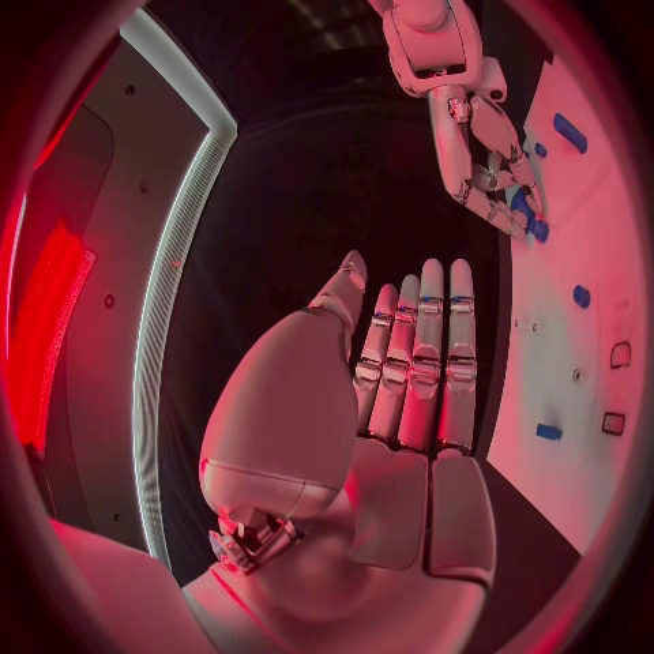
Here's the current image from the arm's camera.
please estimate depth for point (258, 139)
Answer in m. 1.043 m
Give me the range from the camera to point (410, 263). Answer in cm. 49.8 cm
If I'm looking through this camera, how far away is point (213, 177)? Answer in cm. 116.8 cm
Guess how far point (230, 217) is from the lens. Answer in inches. 36.7 in
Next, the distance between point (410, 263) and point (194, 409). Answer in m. 1.093 m
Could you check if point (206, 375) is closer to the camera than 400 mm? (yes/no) No
